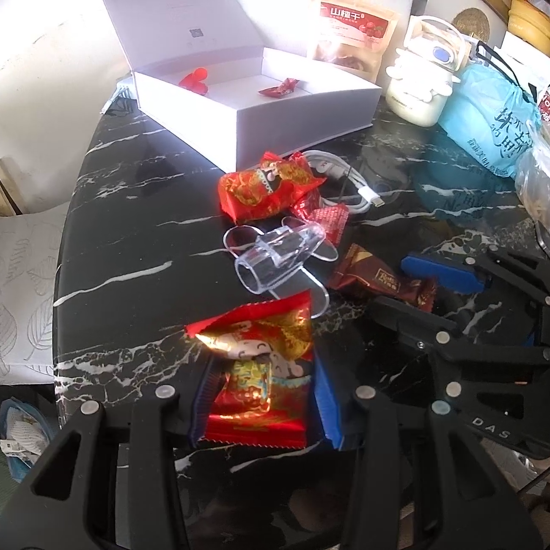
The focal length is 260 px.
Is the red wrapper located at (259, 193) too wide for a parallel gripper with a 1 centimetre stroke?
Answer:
yes
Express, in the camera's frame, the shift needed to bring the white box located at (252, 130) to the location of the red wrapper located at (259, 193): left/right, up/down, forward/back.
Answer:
0.6 centimetres right, 5.7 centimetres down and 2.1 centimetres back
